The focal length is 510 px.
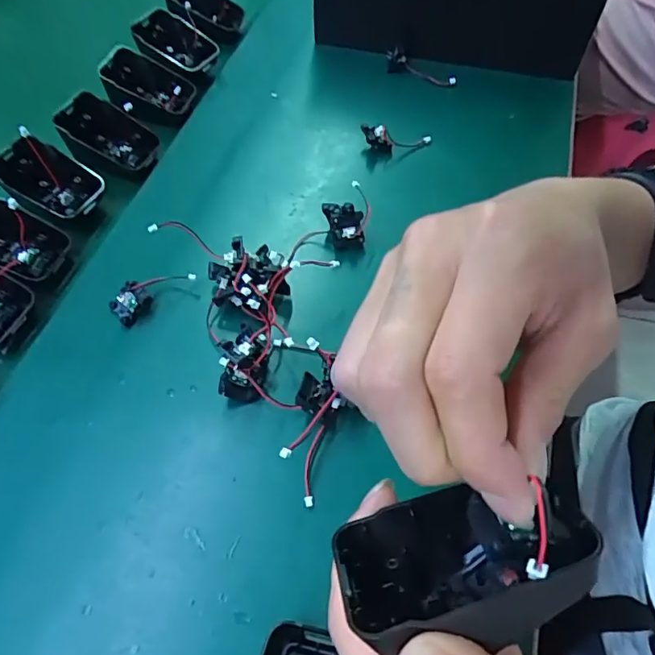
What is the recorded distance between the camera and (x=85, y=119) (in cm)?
38.9

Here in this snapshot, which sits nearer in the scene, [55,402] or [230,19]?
[55,402]

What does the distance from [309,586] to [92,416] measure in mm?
149

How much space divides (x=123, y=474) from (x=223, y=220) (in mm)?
188

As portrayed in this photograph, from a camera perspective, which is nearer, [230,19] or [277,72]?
[277,72]

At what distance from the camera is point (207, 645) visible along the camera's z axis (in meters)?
0.22

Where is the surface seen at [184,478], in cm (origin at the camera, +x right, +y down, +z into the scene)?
(-7.4, 7.7, 26.0)

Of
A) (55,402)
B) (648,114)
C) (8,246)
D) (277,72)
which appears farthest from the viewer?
(648,114)

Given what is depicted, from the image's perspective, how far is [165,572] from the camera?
235mm

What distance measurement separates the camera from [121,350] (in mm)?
302

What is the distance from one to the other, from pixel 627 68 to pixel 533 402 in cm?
83.1

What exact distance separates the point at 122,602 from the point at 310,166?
0.988 ft

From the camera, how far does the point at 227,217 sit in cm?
36.6

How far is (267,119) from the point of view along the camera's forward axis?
0.42 meters

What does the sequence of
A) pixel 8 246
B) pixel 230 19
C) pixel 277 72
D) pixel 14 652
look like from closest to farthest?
pixel 14 652 → pixel 8 246 → pixel 277 72 → pixel 230 19

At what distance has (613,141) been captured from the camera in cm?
88.5

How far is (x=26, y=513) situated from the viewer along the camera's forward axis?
0.825 feet

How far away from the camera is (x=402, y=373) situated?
13.2cm

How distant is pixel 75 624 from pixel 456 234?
23.1 cm

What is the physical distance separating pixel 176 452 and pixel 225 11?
0.45 meters

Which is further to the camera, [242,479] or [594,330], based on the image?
[242,479]

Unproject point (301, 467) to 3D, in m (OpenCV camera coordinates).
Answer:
(-0.013, 0.072, 0.260)

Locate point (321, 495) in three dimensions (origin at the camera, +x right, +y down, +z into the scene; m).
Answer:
(-0.003, 0.084, 0.253)
